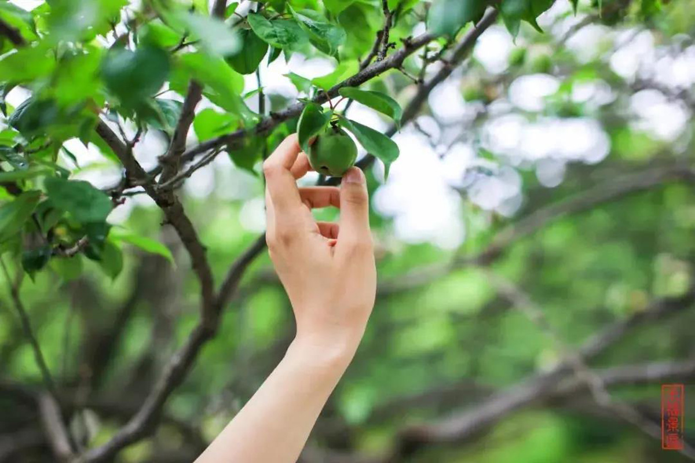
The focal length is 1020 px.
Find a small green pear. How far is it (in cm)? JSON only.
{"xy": [333, 152], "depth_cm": 71.5}
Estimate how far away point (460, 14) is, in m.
0.634
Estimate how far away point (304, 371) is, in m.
0.732
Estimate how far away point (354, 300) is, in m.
0.747
